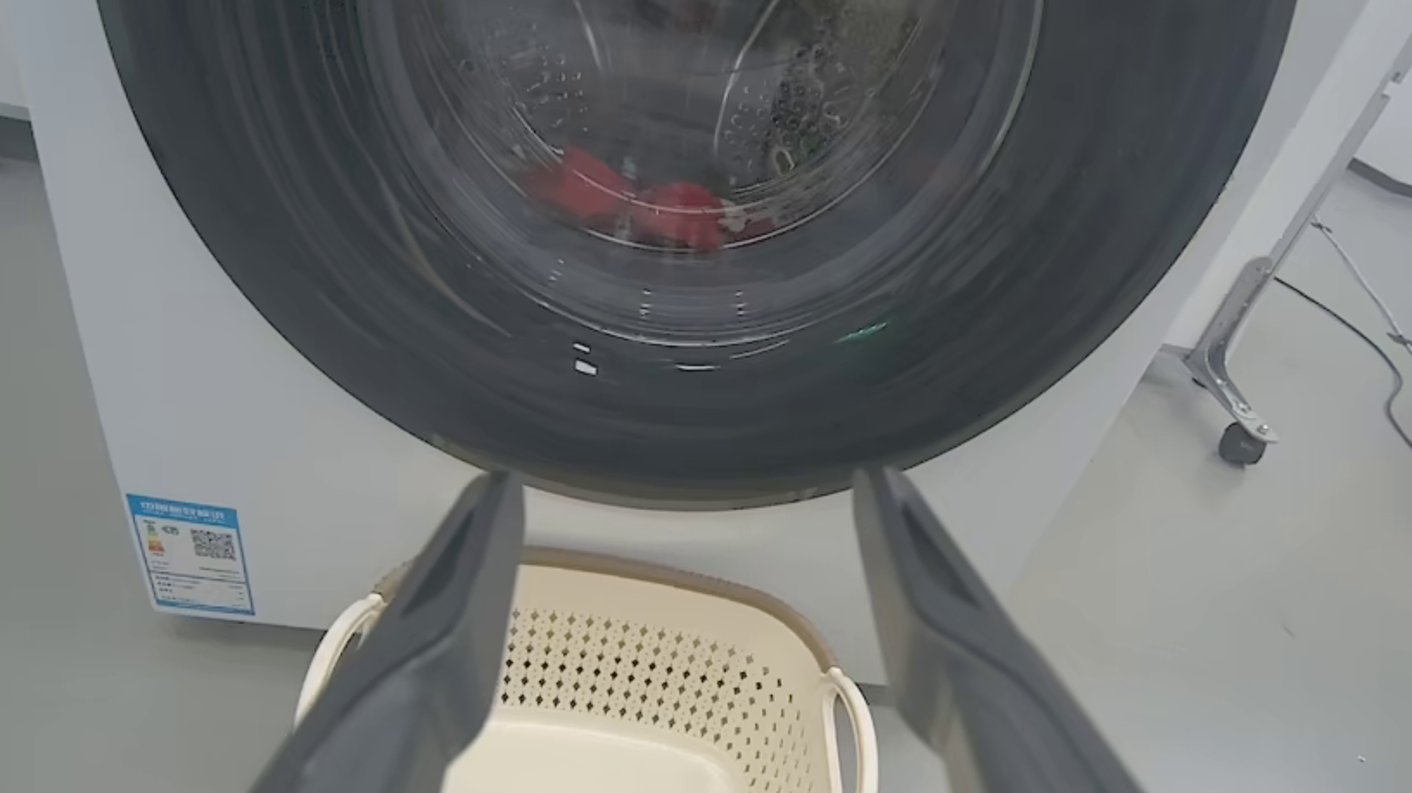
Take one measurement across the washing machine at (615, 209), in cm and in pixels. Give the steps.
Actual span ≈ 49.3 cm
Opposite edges: (52, 209), (1210, 209)
Span in the image = 1210 - 52 = 1158 px
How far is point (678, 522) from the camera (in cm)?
49.1
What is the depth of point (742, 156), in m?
0.438
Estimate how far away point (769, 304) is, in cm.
42.3
